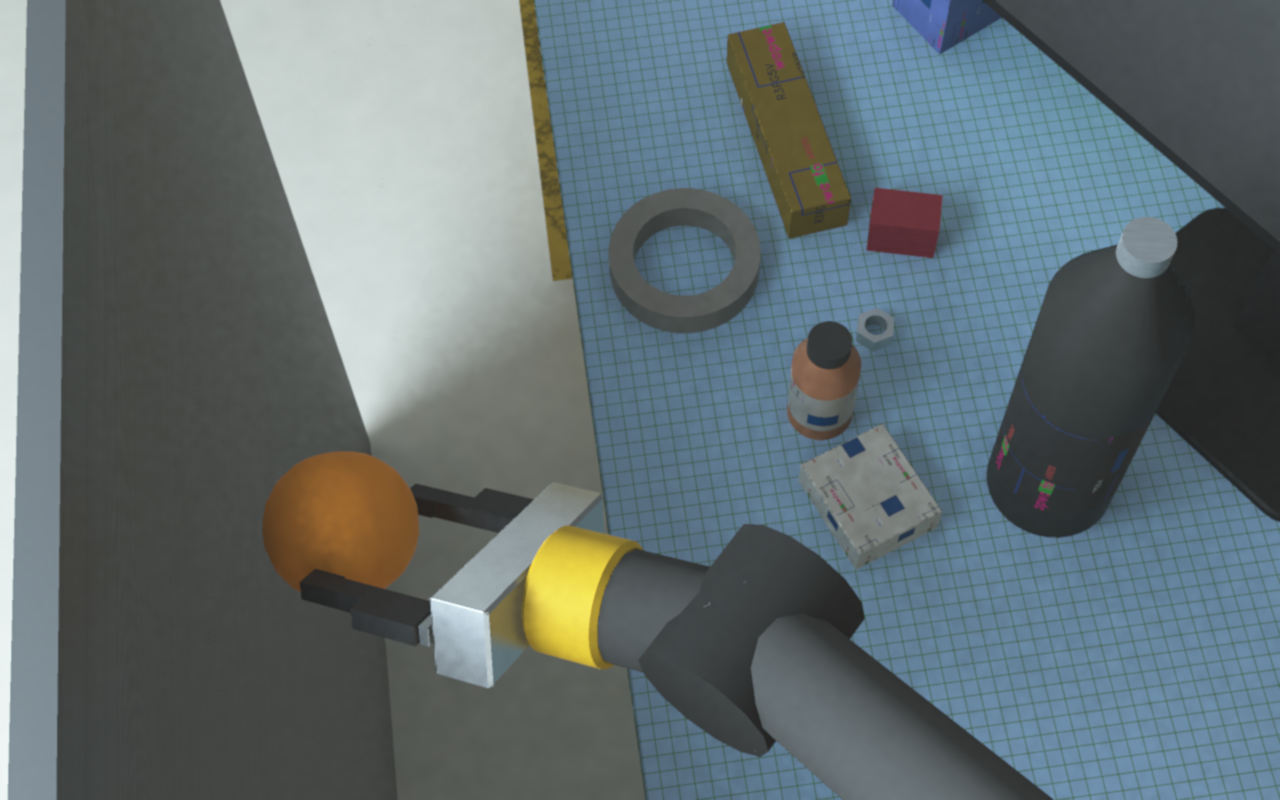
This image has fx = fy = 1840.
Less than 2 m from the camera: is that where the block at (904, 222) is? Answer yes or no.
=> yes
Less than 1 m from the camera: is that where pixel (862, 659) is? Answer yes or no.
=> yes
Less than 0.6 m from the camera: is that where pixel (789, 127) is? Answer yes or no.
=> no
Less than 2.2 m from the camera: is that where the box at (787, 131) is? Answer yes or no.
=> yes
